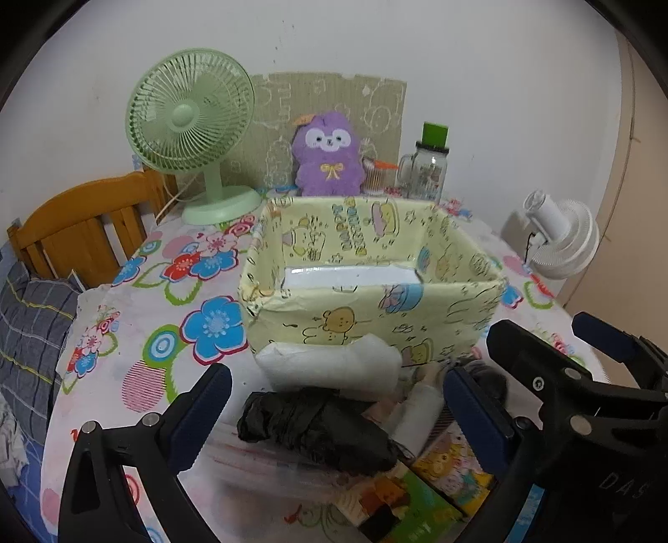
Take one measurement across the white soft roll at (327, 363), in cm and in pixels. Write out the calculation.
Actual span ~ 9.1 cm
Endpoints: (254, 357), (401, 370)
Span in pixels = sqrt((401 - 254)**2 + (370 - 357)**2) = 148 px
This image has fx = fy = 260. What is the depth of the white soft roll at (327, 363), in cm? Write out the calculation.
Distance from the camera = focal length * actual span / span in pixels = 260 * 9.1 / 148 = 16.0 cm
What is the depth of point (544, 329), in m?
0.262
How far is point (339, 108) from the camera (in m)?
0.479
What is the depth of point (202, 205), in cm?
44.4
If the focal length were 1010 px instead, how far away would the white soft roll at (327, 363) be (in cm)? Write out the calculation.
Distance from the camera = focal length * actual span / span in pixels = 1010 * 9.1 / 148 = 62.1 cm
